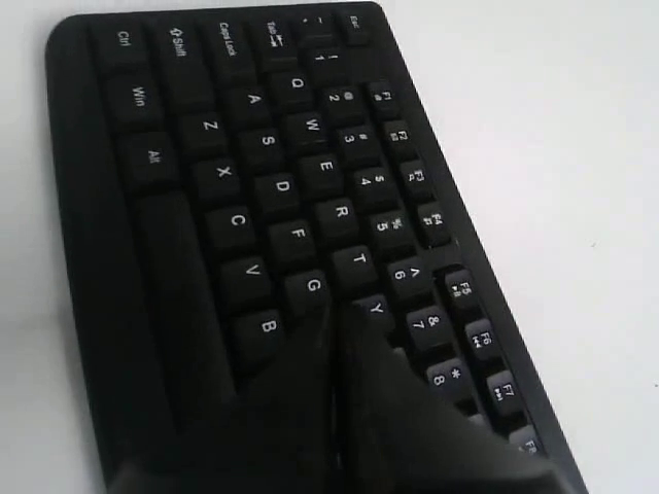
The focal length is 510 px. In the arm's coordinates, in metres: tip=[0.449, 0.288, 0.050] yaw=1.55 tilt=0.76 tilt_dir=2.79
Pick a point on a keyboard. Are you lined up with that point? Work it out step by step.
Keyboard: pixel (252, 172)
Going straight down, the gripper lands at: (274, 383)
Offset right in the picture ≈ -0.015 m
Offset up in the picture ≈ 0.071 m
Picture right, in the arm's axes = (cos(yaw), sin(yaw)) = (cos(1.55), sin(1.55)) = (0.021, 1.000)
Picture up, in the arm's axes = (-sin(yaw), cos(yaw)) = (-1.000, 0.021)
Move = offset right × picture right + offset up × picture up = -0.015 × (0.021, 1.000) + 0.071 × (-1.000, 0.021) = (-0.071, -0.014) m
New position = tip + move = (0.449, 0.288) + (-0.071, -0.014) = (0.378, 0.274) m
Distance to move = √((-0.071)² + (-0.014)²) = 0.072 m
Lined up (within 0.02 m)? 0.072 ≥ 0.02, so no
